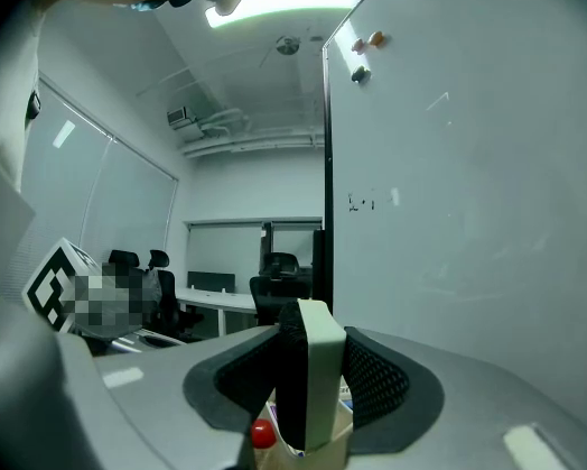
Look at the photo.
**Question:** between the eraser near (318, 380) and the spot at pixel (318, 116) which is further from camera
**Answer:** In this photo, of the eraser near (318, 380) and the spot at pixel (318, 116), the more distant one is the spot at pixel (318, 116).

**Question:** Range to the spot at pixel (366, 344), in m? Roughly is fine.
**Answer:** In camera coordinates, the spot at pixel (366, 344) has a depth of 0.07 m.

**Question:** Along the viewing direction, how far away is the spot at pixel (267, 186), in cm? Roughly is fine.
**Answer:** The spot at pixel (267, 186) is at a depth of 236 cm.

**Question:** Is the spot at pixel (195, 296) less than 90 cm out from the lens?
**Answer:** No

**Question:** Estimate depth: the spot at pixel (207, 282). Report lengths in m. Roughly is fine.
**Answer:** The range from the camera to the spot at pixel (207, 282) is 2.19 m.

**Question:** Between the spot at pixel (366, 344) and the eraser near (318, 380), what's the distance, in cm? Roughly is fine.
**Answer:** The Euclidean distance from the spot at pixel (366, 344) to the eraser near (318, 380) measures 4 cm.

